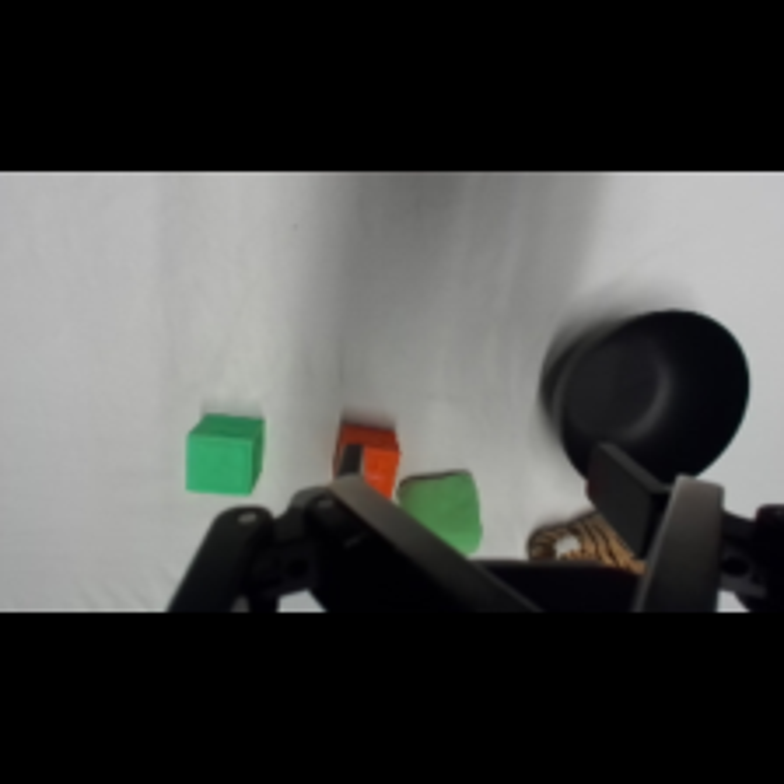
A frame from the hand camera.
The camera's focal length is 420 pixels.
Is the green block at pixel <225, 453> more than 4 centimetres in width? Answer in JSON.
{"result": true}
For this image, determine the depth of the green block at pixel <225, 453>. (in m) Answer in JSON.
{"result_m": 0.368}
